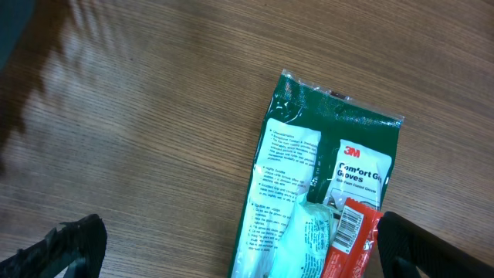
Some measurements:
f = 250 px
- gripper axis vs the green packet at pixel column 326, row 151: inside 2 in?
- No
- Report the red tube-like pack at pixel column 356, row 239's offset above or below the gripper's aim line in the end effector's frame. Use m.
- 0.076 m down
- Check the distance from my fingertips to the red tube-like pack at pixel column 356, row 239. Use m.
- Roughly 0.129 m
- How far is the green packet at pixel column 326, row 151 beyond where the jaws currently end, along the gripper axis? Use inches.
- Roughly 5.1 in
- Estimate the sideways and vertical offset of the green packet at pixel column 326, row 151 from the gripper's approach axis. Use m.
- 0.073 m right, 0.039 m down
